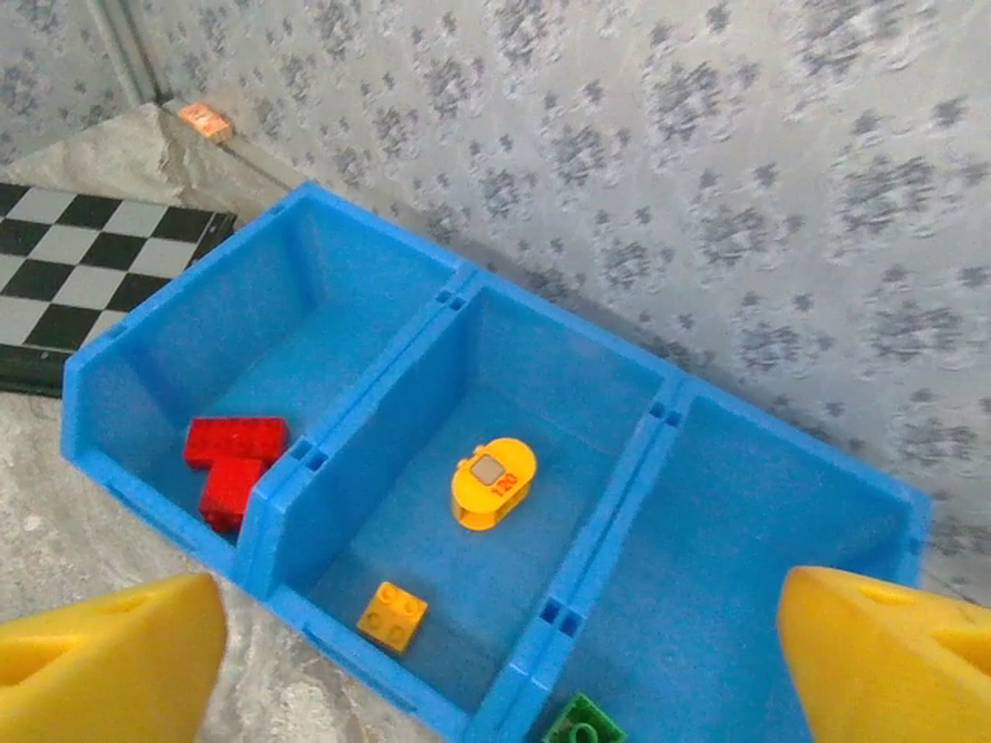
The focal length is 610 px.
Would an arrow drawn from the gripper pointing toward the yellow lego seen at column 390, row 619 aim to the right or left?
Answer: Left.
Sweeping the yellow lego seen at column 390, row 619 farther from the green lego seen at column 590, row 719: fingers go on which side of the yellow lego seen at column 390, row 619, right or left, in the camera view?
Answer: Right.
